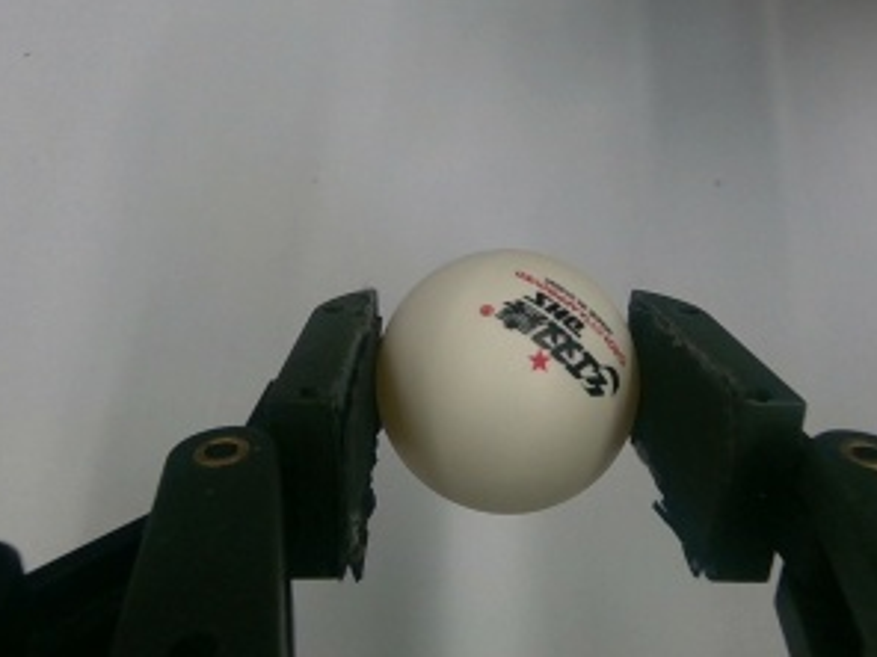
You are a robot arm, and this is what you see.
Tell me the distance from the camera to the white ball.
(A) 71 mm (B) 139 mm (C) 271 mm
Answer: A
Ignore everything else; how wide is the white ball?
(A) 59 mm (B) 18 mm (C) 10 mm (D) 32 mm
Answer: D
